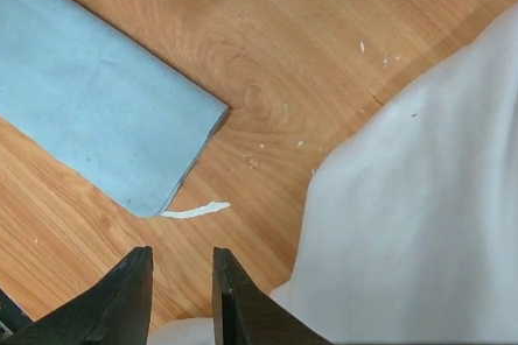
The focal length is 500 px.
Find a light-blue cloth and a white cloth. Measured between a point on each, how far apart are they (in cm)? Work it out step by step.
Light-blue cloth: at (120, 118), depth ~ 22.8 cm
White cloth: at (502, 223), depth ~ 13.2 cm
Offset in the image plane ~ 12.3 cm
Depth offset = 22.8 - 13.2 = 9.6 cm
Straight-line distance = sqrt(offset in the image plane**2 + depth offset**2) = sqrt(12.3**2 + 9.6**2) = 15.6 cm
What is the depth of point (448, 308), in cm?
14.1
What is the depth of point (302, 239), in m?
0.194
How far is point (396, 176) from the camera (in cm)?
17.2
